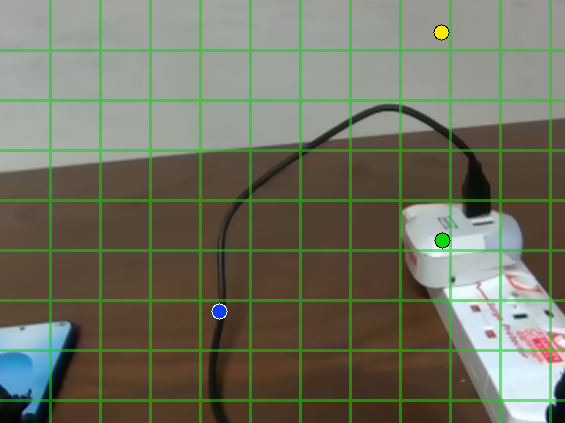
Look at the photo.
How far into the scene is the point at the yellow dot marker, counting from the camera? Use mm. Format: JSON {"estimate_mm": 568}
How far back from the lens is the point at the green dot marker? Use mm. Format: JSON {"estimate_mm": 334}
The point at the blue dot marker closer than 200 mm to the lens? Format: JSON {"estimate": false}
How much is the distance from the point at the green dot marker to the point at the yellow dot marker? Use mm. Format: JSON {"estimate_mm": 317}
